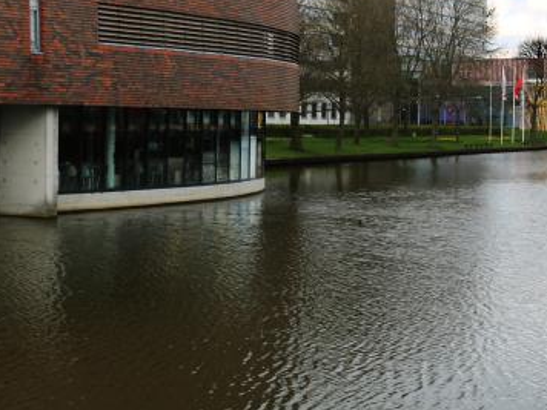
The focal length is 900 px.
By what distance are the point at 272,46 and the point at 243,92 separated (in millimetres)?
3346

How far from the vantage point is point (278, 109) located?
116ft

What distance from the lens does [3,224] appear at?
2355cm

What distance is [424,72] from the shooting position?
75.9m

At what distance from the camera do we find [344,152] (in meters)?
59.8

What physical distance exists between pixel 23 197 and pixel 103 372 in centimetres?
1564

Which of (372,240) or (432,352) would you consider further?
(372,240)

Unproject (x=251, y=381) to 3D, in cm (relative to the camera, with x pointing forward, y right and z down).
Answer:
(1055, -28, 197)

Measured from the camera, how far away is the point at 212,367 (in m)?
11.0

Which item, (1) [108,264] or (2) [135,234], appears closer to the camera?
(1) [108,264]

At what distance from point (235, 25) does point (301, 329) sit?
1987 centimetres

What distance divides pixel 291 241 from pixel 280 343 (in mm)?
9683

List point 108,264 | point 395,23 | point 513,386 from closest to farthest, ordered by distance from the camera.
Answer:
point 513,386
point 108,264
point 395,23

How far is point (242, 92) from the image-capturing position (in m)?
31.8

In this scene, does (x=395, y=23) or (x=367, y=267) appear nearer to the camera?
(x=367, y=267)

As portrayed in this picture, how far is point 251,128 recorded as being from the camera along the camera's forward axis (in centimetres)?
3524

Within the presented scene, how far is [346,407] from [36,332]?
4423mm

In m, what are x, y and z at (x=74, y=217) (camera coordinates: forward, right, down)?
(25.65, -5.69, 0.38)

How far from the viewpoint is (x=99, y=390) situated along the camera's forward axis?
980 cm

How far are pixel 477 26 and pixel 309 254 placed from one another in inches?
2601

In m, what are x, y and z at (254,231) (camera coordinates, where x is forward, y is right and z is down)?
(23.67, -0.53, 0.65)

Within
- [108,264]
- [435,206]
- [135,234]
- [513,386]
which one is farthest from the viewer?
[435,206]

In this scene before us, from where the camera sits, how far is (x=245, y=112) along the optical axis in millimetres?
34504
